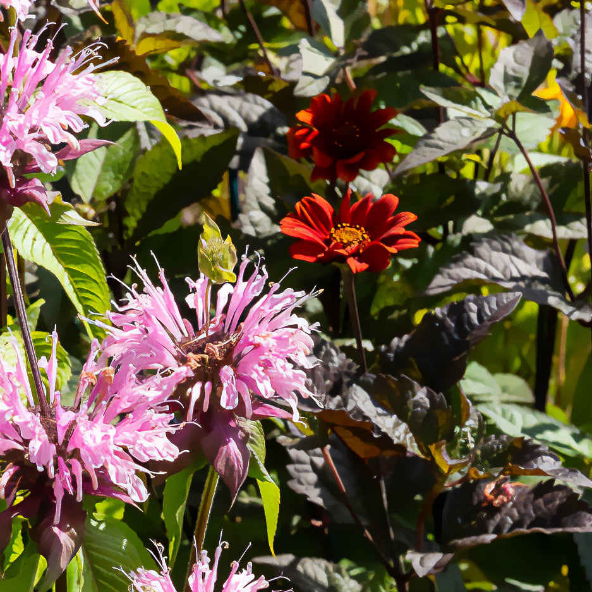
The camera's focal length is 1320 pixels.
**Question:** Find the true width of the dark maroon leaf at pixel [447, 338]. Roughly is fine.
**Answer:** 1 in

**Question:** What distance is the dark maroon leaf at pixel [447, 338] from the camera at? Roughly is fine.
**Answer:** 19 in

